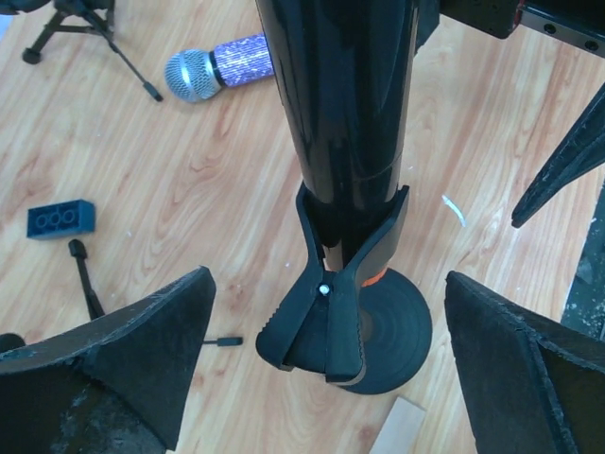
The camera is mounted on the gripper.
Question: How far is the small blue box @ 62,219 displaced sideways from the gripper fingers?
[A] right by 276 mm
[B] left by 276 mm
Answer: B

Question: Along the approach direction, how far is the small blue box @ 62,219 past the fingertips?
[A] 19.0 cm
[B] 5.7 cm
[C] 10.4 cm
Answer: A

